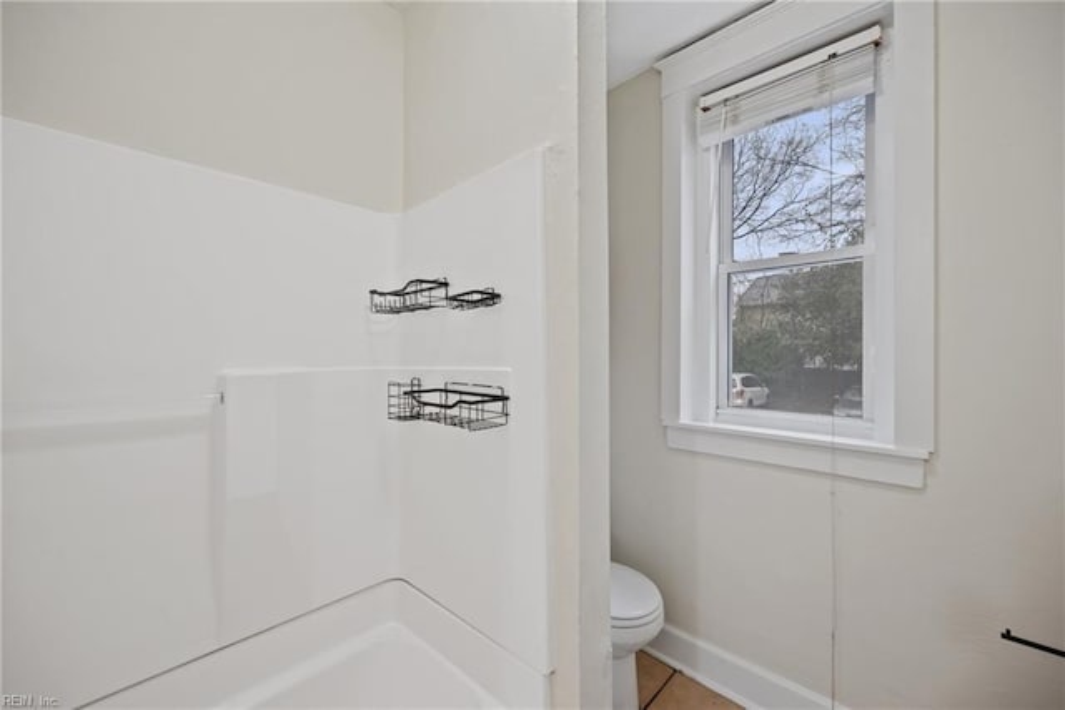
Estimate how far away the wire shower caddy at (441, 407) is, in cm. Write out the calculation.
Edges: (387, 399), (509, 410)
Real span ~ 32.7 cm
Span in the image = sqrt((509 - 387)**2 + (410 - 399)**2) = 122 px
Focal length ~ 430 px
Distance from the camera = focal length * real span / span in the image = 430 * 32.7 / 122 = 115.3 cm
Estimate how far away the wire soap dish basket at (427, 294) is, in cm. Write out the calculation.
Edges: (369, 301), (501, 293)
Real span ~ 39.1 cm
Span in the image = sqrt((501 - 369)**2 + (301 - 293)**2) = 132 px
Distance from the camera = focal length * real span / span in the image = 430 * 39.1 / 132 = 127.4 cm
